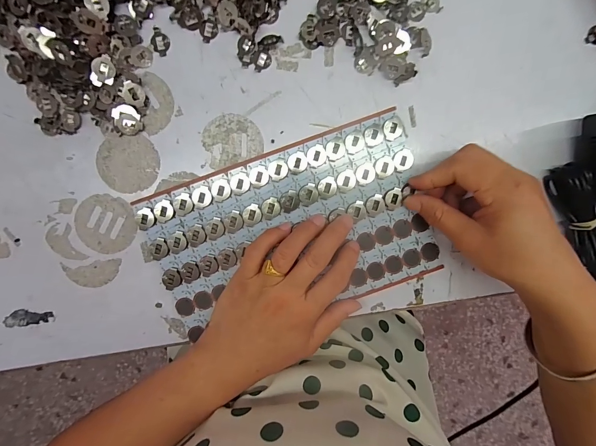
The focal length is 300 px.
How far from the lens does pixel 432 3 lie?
0.258m

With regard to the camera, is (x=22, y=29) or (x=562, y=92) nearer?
(x=22, y=29)

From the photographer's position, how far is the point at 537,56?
268mm

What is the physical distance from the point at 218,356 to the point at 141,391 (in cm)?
8.0

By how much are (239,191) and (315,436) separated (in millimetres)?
197

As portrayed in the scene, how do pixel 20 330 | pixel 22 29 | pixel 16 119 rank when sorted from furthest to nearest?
1. pixel 20 330
2. pixel 16 119
3. pixel 22 29

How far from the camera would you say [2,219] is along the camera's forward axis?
0.265 m

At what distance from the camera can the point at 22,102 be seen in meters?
0.249

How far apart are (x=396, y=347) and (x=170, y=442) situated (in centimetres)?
25.0

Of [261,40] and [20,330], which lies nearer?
[261,40]

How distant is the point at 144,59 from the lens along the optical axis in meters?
0.253

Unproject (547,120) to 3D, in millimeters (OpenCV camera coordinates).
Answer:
(229, -94, 273)

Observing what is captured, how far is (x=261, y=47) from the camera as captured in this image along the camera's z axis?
25.6 centimetres

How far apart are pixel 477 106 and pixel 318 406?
0.291 meters

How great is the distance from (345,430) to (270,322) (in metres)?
0.090

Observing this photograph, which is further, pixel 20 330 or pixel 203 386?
pixel 20 330

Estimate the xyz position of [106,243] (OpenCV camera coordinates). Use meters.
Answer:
(-0.175, 0.019, 0.273)

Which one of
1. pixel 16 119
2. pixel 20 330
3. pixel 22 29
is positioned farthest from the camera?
pixel 20 330

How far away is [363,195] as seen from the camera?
0.902ft

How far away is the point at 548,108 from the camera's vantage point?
0.274 m

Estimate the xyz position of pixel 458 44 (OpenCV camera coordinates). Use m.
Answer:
(0.143, -0.159, 0.265)

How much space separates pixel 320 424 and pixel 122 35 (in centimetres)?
34.0

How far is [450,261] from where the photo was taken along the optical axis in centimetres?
28.7
